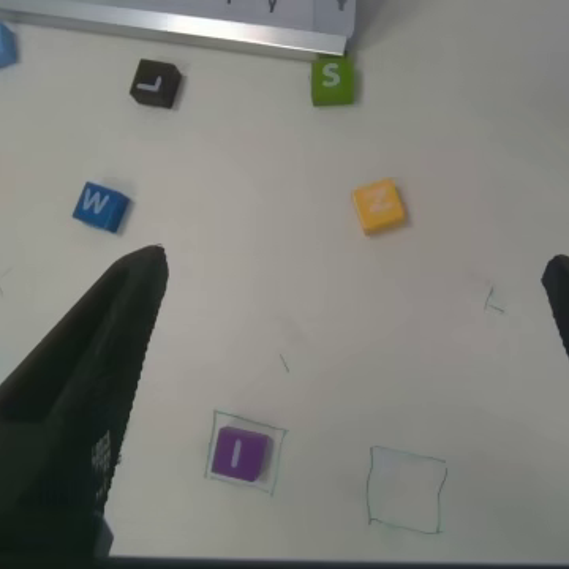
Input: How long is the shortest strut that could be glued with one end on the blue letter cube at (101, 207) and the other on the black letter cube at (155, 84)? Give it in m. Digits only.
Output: 0.072
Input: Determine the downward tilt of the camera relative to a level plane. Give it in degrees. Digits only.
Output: 76
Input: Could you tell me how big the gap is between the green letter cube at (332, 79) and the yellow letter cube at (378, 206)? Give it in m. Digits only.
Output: 0.066
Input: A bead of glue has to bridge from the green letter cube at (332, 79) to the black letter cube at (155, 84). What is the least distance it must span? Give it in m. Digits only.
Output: 0.100
